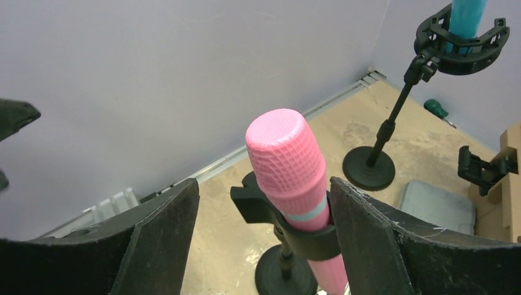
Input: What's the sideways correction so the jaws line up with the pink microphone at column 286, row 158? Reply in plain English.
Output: Measured left/right from the fingertips, the pink microphone at column 286, row 158 sits 1.3 centimetres to the right.
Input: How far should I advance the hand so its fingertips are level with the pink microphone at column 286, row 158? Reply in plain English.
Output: The fingertips would draw level with the pink microphone at column 286, row 158 after a forward move of 1.2 centimetres.
